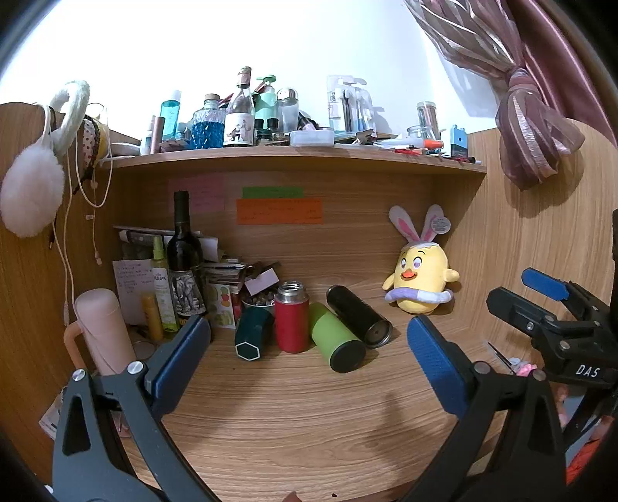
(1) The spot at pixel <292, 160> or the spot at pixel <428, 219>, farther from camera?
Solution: The spot at pixel <428, 219>
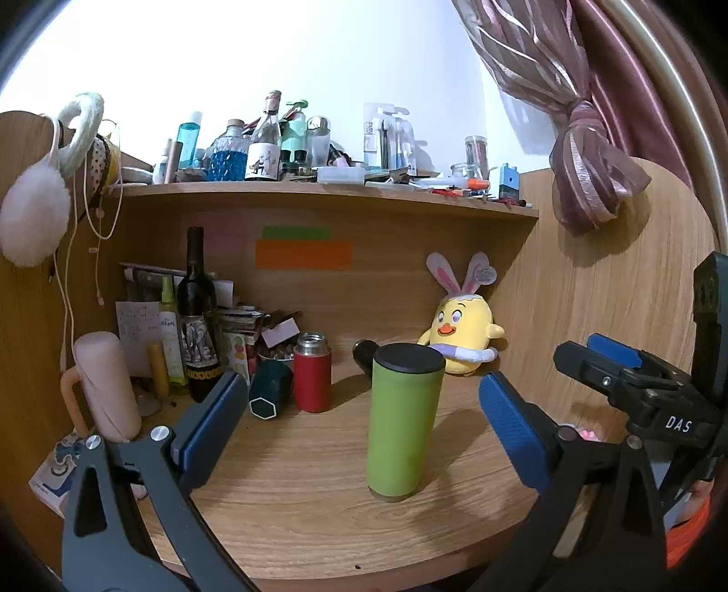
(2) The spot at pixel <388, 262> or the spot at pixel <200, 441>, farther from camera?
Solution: The spot at pixel <388, 262>
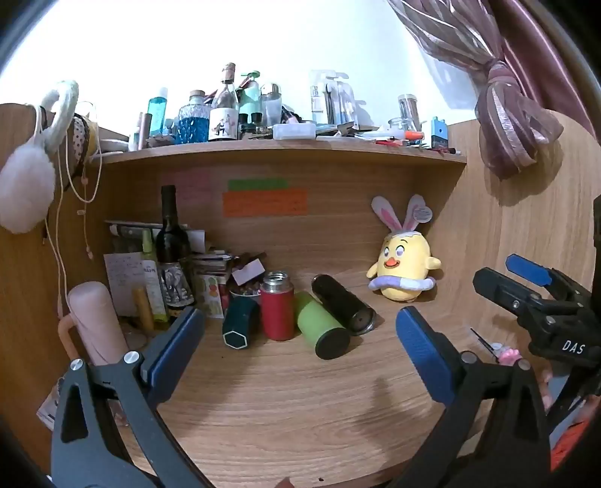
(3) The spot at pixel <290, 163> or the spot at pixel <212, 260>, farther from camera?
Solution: The spot at pixel <290, 163>
